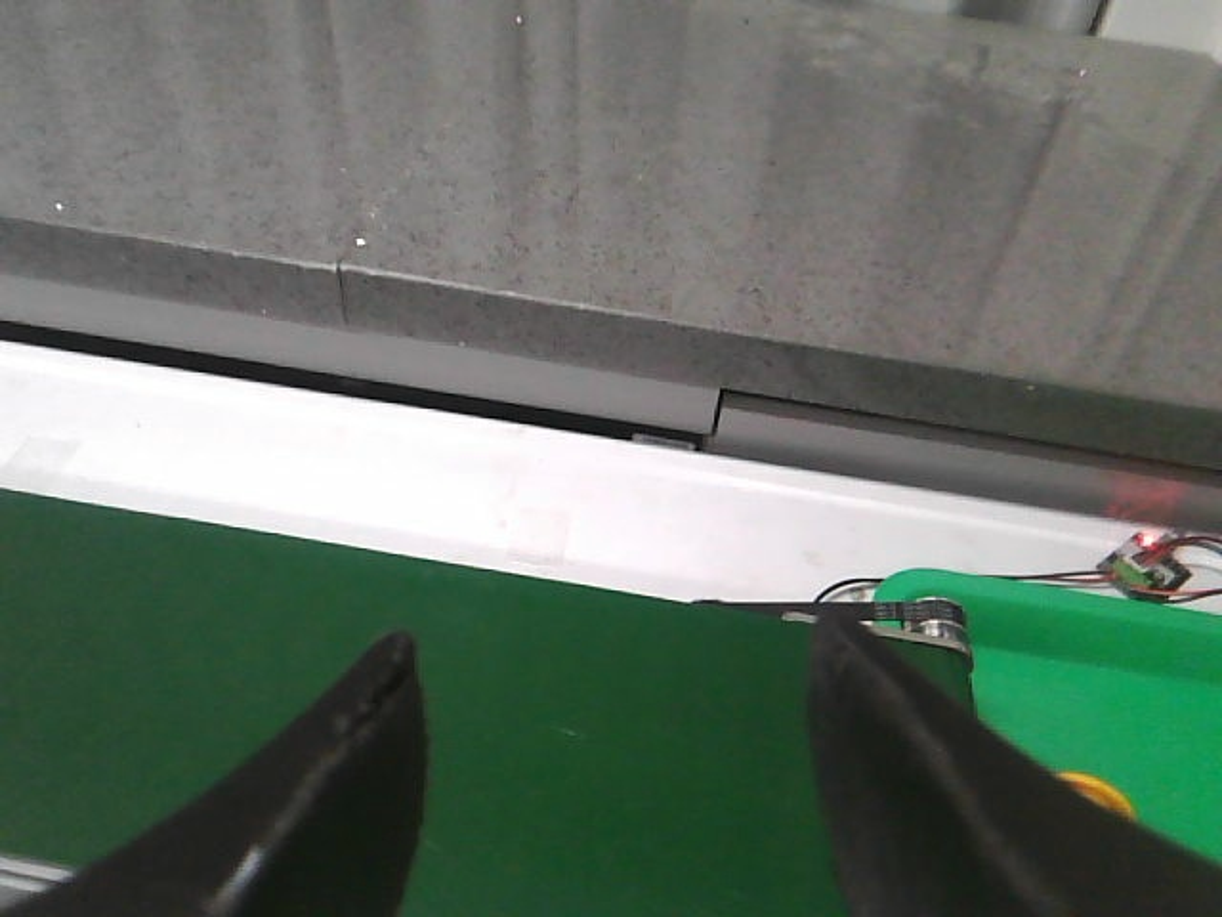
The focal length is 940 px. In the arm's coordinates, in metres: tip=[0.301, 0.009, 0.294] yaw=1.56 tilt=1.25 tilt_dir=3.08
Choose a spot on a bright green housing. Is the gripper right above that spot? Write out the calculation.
Bright green housing: pixel (1089, 671)
Where the gripper would land: below the picture
Error right in the picture ≈ 0.269 m
Error up in the picture ≈ 0.220 m
Picture right, in the arm's axes = (cos(yaw), sin(yaw)) = (cos(1.56), sin(1.56)) = (0.011, 1.000)
Picture up, in the arm's axes = (-sin(yaw), cos(yaw)) = (-1.000, 0.011)
Move = error right × picture right + error up × picture up = 0.269 × (0.011, 1.000) + 0.220 × (-1.000, 0.011) = (-0.217, 0.271) m
Target = tip + move = (0.301, 0.009) + (-0.217, 0.271) = (0.084, 0.280) m
Length of the move = √((-0.217)² + 0.271²) = 0.347 m
Lined up (within 0.02 m)? 0.347 ≥ 0.02, so no
